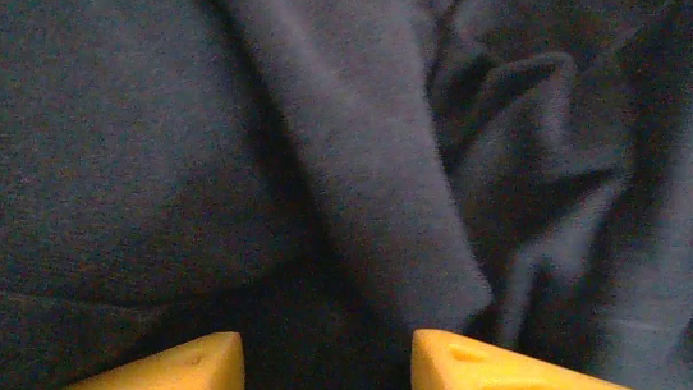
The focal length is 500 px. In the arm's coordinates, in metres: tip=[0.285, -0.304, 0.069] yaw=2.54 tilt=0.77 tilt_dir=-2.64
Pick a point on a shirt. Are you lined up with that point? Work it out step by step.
Shirt: at (289, 93)
Going straight down, the gripper lands at: (319, 350)
Gap right in the image ≈ -0.012 m
Gap up in the image ≈ 0.045 m
Image right, in the arm's axes = (cos(yaw), sin(yaw)) = (cos(2.54), sin(2.54)) = (-0.824, 0.566)
Image up, in the arm's axes = (-sin(yaw), cos(yaw)) = (-0.566, -0.824)
Move = gap right × image right + gap up × image up = -0.012 × (-0.824, 0.566) + 0.045 × (-0.566, -0.824) = (-0.016, -0.044) m
Target = tip + move = (0.285, -0.304) + (-0.016, -0.044) = (0.269, -0.348) m
Distance to move = √((-0.016)² + (-0.044)²) = 0.047 m
Lined up (within 0.02 m)? 0.047 ≥ 0.02, so no
